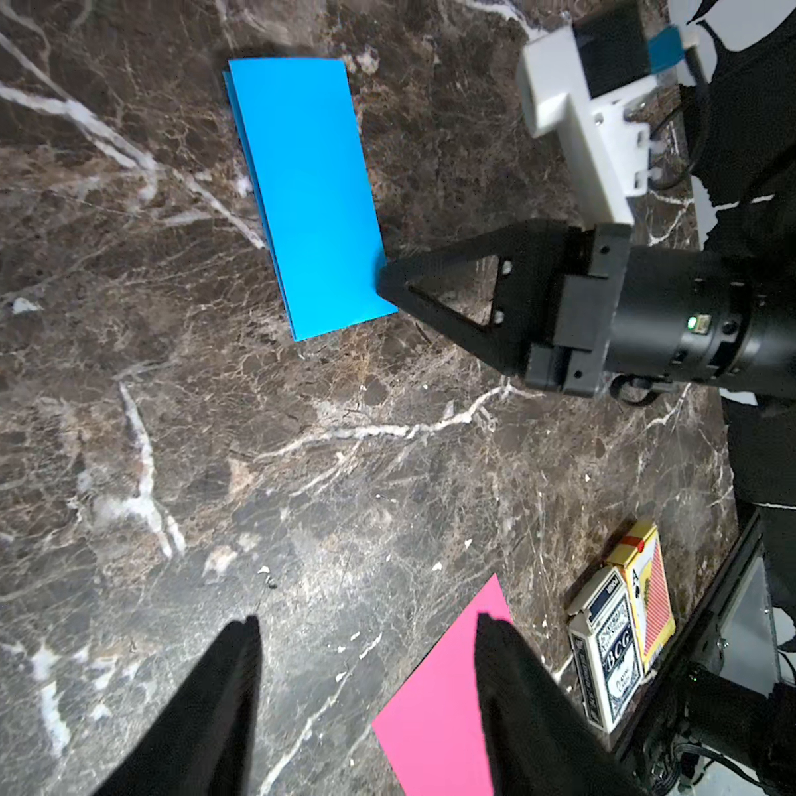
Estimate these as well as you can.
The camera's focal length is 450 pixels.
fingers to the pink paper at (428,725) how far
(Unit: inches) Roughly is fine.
I'd put it at 9 in.

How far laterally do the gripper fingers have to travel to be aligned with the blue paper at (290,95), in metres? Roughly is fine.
From here, 0.04 m left.

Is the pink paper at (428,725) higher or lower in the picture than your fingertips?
The pink paper at (428,725) is lower in the picture.

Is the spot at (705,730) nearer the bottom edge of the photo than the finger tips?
Yes.

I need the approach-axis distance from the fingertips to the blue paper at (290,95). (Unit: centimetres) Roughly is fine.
18 cm in the pointing direction.

